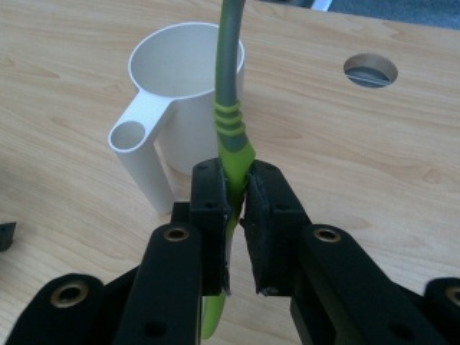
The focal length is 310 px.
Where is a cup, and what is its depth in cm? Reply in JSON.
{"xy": [167, 115], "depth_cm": 18.3}
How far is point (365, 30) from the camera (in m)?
0.339
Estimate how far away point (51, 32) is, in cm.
40.4
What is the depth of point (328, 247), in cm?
6.8
